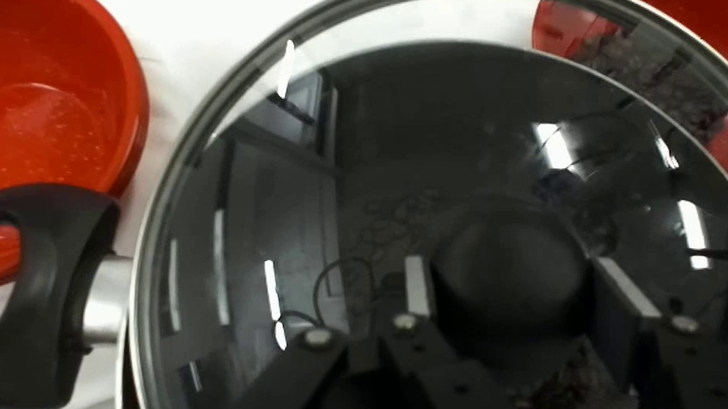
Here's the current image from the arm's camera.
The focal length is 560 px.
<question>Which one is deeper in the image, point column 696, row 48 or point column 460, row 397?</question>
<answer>point column 696, row 48</answer>
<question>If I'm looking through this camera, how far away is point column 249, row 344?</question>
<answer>8.2 inches</answer>
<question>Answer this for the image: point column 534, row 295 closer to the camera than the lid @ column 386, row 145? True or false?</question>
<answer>true</answer>
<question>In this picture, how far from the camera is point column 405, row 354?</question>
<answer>4.4 inches</answer>
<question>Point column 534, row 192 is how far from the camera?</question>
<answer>8.4 inches</answer>
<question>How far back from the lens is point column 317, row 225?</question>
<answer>8.6 inches</answer>
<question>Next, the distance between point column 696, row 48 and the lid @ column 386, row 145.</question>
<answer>5.0 inches</answer>
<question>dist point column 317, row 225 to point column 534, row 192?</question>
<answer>3.3 inches</answer>
